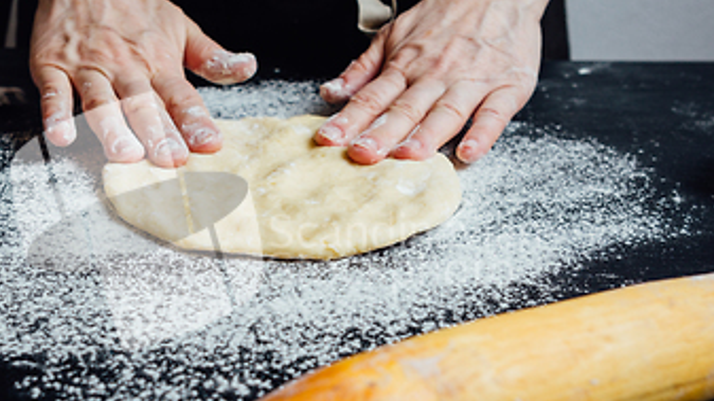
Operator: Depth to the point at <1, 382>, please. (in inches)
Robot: 14.8 inches
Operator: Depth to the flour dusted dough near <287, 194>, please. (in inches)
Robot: 19.1 inches
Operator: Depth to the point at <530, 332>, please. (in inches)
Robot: 13.0 inches
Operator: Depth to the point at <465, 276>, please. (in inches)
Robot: 17.3 inches
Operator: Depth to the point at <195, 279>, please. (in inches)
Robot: 17.2 inches
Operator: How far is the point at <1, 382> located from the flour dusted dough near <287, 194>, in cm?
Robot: 18.2 centimetres
